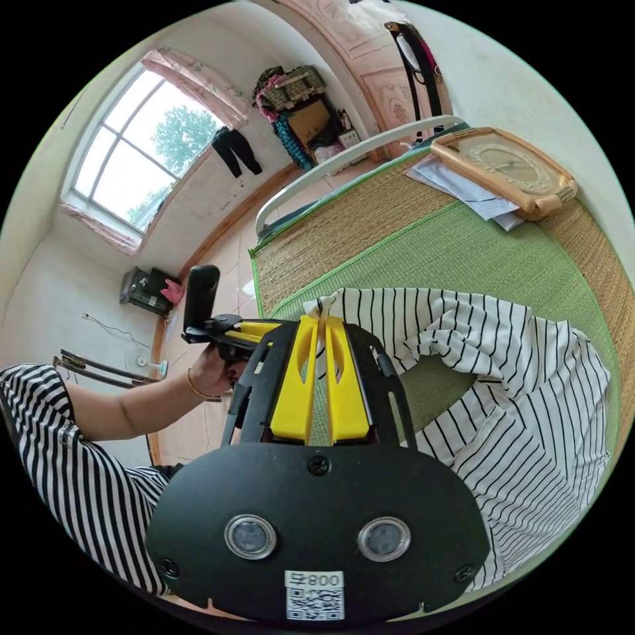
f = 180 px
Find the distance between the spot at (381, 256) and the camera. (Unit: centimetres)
It's about 33.4 cm away.
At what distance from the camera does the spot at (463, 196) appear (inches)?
Around 10.8 in.
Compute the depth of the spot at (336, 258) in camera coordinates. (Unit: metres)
The spot at (336, 258) sits about 0.387 m away.
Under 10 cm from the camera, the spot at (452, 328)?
no
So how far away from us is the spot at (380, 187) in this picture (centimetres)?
Approximately 39.9 cm.
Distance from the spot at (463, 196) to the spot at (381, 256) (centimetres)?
That's roughly 25.2 cm.
